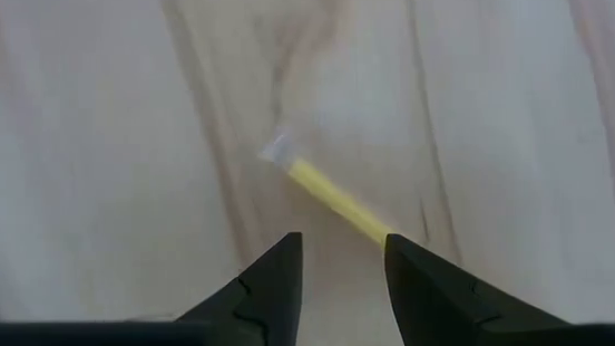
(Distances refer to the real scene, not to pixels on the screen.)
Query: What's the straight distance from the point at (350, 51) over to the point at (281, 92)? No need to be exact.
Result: The Euclidean distance from the point at (350, 51) to the point at (281, 92) measures 26 mm.
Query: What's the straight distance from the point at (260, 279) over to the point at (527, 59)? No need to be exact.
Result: The Euclidean distance from the point at (260, 279) to the point at (527, 59) measures 115 mm.
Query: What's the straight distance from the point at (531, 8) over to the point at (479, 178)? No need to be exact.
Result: The Euclidean distance from the point at (531, 8) to the point at (479, 178) measures 60 mm.
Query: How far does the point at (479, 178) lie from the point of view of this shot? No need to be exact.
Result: Seen from the camera, the point at (479, 178) lies at a depth of 121 mm.
